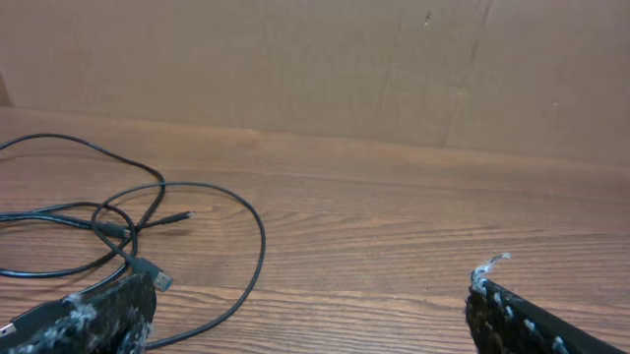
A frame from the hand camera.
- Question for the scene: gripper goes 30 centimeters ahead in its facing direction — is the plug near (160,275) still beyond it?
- No.
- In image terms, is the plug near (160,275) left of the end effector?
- Yes.
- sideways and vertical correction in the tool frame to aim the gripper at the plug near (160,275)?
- 13.7 centimeters left / 13.0 centimeters down.
